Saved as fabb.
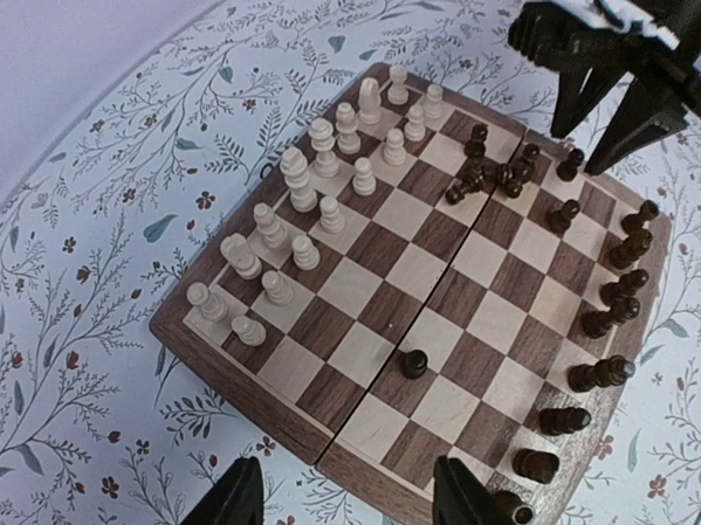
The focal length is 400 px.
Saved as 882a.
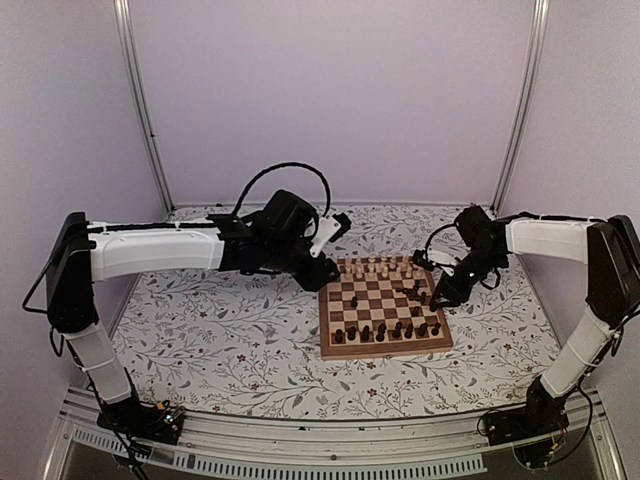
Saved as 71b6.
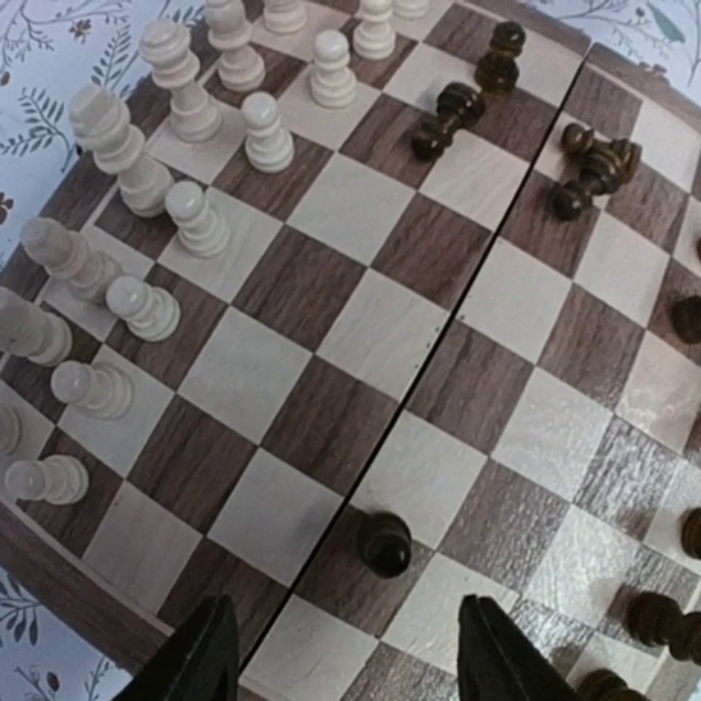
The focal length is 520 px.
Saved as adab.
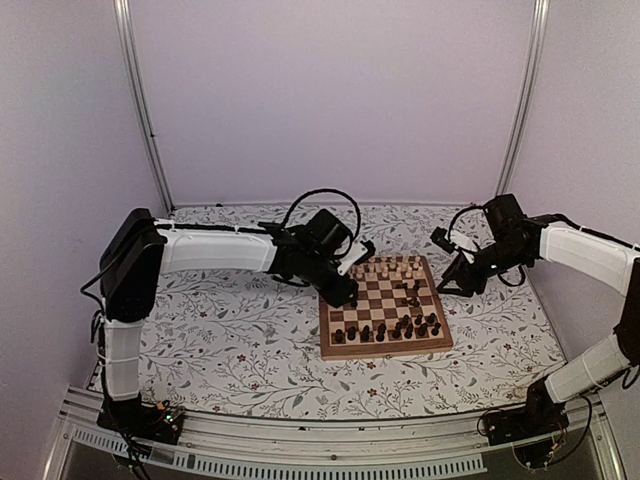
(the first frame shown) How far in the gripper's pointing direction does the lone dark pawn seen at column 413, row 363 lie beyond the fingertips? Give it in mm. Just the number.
102

